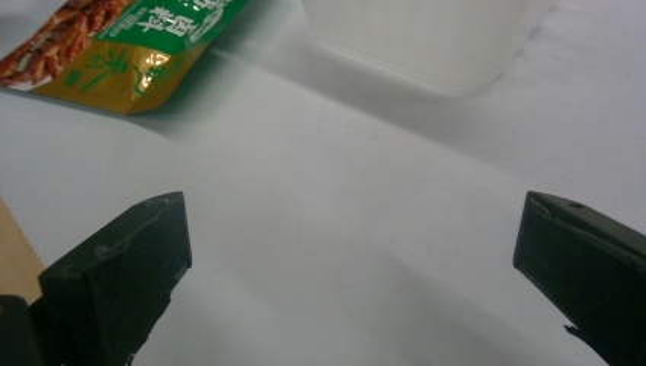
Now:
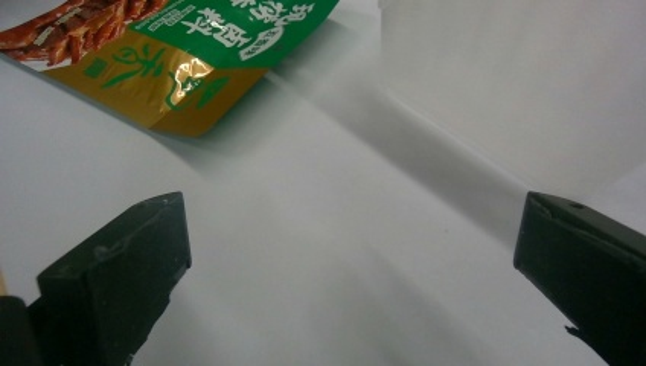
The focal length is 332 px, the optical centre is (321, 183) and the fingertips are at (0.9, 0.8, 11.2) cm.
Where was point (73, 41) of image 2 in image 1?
[49, 61]
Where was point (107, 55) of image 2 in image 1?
[80, 65]
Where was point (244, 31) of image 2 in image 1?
[192, 20]
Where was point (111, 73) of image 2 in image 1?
[87, 79]
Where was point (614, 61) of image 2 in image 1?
out of view
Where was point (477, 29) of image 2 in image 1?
out of view
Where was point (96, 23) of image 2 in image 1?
[65, 41]
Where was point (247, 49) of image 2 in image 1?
[195, 33]
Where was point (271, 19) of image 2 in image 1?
[214, 4]
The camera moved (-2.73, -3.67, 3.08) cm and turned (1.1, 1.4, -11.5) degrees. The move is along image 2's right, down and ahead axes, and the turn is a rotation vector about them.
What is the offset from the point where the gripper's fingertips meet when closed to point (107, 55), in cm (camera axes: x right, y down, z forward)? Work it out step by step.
Match in image 1: (80, 65)
Lens distortion: small
Without the rotation = (80, 65) rotated by (-1.1, -1.4, 11.5) degrees = (98, 23)
Parallax in y = 23 − 55 = -32 px
Pixels from centre = 23 − 183 = -160 px
Depth = (focal length × move down − pixels from centre × move ahead) / parallax = (332 × (-3.67) − (-160) × 3.08) / (-32) = (-1218.44 − (-492.8)) / (-32) = -725.64 / (-32) = 22.7 cm
Right of the camera ≈ -14.8 cm
Down from the camera ≈ -8.9 cm
Offset = (right, down, depth) − fingertips = (-14.8, -8.9, 22.7) − (0.9, 0.8, 11.2) = (-15.7, -9.7, 11.5) cm
Between the fingers? no
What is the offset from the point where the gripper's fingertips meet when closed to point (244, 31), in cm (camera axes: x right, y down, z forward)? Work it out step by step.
Match in image 1: (192, 20)
Lens distortion: small
Without the rotation = (192, 20) rotated by (-1.1, -1.4, 11.5) degrees = (219, 3)
Parallax in y = 3 − 31 = -28 px
Pixels from centre = 3 − 183 = -180 px
Depth = (focal length × move down − pixels from centre × move ahead) / parallax = (332 × (-3.67) − (-180) × 3.08) / (-28) = (-1218.44 − (-554.4)) / (-28) = -664.04 / (-28) = 23.7 cm
Right of the camera = (x − centre x) × depth / focal length = (244 − 321) × 23.7 / 332 = -5.5 cm
Down from the camera = (y − centre y) × depth / focal length = (31 − 183) × 23.7 / 332 = -10.9 cm
Offset = (right, down, depth) − fingertips = (-5.5, -10.9, 23.7) − (0.9, 0.8, 11.2) = (-6.4, -11.7, 12.5) cm
Between the fingers? no
